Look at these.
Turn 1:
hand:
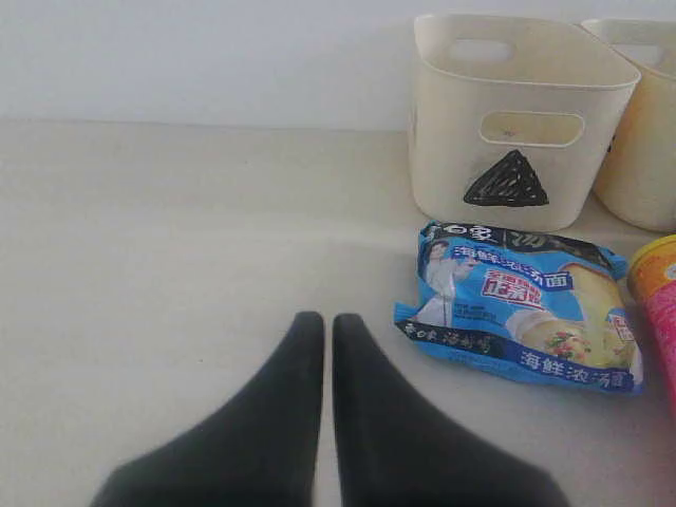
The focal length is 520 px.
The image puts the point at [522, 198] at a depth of 466 millimetres.
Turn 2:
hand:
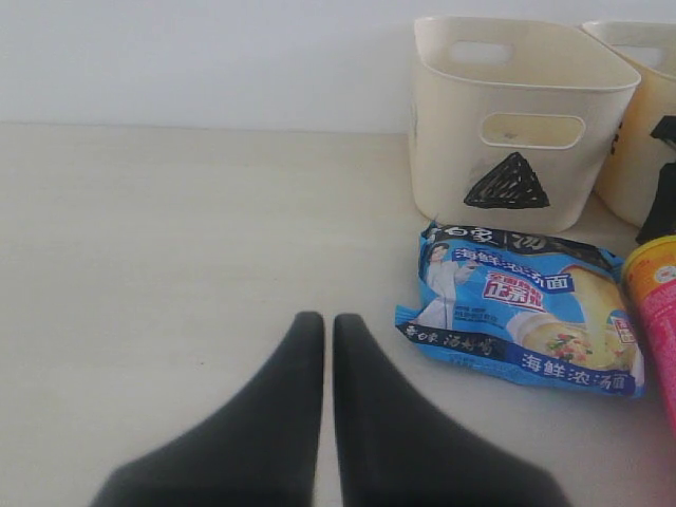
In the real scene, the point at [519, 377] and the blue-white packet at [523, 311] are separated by 40 millimetres, point to point.
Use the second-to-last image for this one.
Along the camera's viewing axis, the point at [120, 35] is 616 millimetres out.
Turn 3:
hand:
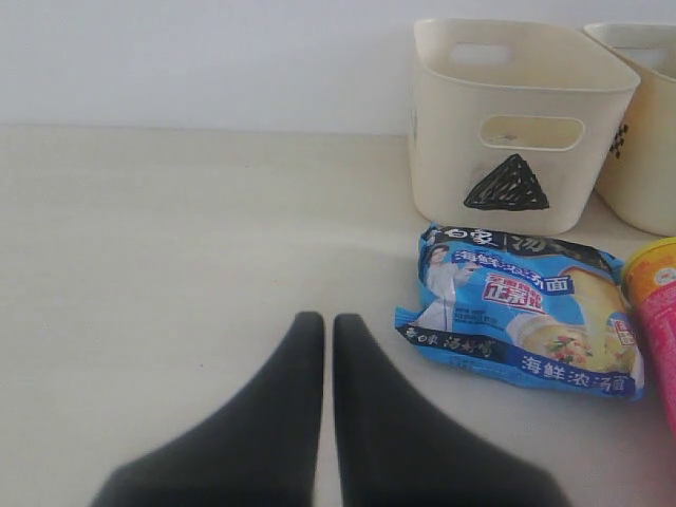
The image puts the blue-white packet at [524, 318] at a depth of 322 millimetres.
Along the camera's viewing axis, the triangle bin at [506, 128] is 497 millimetres out.
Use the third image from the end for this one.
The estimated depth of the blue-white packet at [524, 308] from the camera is 324 millimetres.
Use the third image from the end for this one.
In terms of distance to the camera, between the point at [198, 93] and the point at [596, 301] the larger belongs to the point at [198, 93].
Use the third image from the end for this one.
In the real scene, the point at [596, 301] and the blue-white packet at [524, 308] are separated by 45 millimetres, point to point.
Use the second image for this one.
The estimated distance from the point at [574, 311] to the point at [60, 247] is 412 millimetres.
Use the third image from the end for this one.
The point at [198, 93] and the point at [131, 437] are 460 millimetres apart.
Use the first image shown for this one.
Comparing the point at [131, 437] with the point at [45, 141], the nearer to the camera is the point at [131, 437].
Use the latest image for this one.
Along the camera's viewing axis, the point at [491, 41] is 608 millimetres out.
